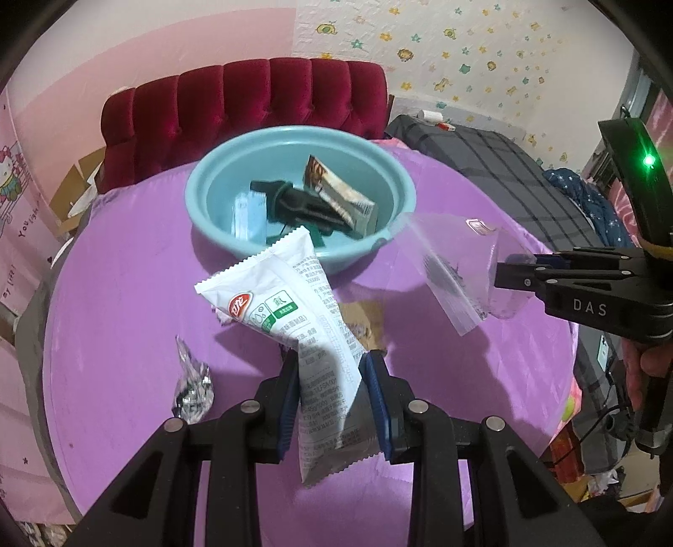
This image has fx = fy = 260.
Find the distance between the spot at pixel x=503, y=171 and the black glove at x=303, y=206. Roughly 135.6 cm.
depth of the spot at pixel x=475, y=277 Roughly 14.2 cm.
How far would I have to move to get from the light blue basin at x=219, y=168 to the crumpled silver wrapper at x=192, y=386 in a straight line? Roughly 27.0 cm.
